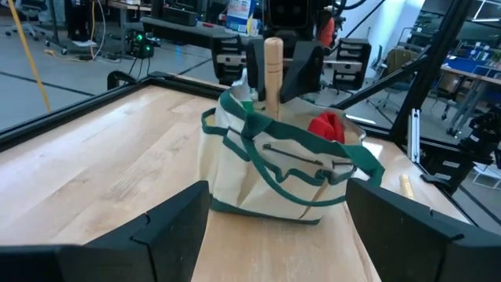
For the bag at (277, 171) to reach the wooden tool handle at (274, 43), which vertical direction in the image does it need to move? up
Where the wooden tool handle at (274, 43) currently is, that's where the red glove at (326, 125) should go; what's the move in the camera's left/right, up/down and forward/back directions? left 0.068 m, up 0.062 m, back 0.086 m
gripper too close to the bag at (277, 171). which way should it move sideways, left or right? left
Quick check: if the gripper pushes 0.05 m straight ahead, do the fingertips go beyond the bag at (277, 171)? no
